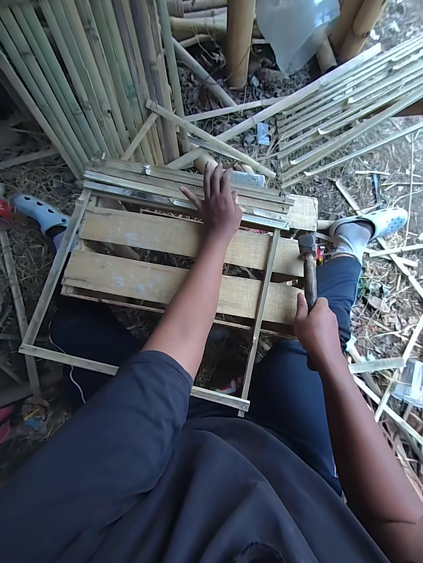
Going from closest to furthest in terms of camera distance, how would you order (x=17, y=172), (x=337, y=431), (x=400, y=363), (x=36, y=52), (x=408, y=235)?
(x=337, y=431) → (x=36, y=52) → (x=400, y=363) → (x=17, y=172) → (x=408, y=235)

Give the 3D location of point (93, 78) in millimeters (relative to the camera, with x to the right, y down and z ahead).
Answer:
(-361, -623, 633)

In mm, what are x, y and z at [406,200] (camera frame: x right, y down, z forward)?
(870, -361, 921)

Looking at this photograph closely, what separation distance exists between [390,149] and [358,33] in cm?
46.1

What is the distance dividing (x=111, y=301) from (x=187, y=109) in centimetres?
92.2

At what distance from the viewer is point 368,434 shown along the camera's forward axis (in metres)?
0.312

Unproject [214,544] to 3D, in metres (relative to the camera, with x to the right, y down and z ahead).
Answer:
(0.003, 0.213, 0.167)

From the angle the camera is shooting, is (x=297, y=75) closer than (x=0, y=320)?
No

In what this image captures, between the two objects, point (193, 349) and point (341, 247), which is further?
point (341, 247)

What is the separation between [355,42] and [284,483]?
1.399 metres

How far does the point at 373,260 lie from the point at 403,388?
49.7 centimetres

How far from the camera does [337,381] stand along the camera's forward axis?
1.115ft

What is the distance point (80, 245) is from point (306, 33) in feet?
3.902

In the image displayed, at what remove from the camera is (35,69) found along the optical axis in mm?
598

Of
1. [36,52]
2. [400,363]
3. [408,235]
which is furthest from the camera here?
[408,235]

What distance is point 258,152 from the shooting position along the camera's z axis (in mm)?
932

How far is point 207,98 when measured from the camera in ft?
3.023

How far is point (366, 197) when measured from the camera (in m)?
0.914

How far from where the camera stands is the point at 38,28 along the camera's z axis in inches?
21.58

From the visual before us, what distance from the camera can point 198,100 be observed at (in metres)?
0.919

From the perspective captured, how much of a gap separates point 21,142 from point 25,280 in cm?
57.2

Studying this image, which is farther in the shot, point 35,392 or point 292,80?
point 292,80

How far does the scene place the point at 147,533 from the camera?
0.168 m
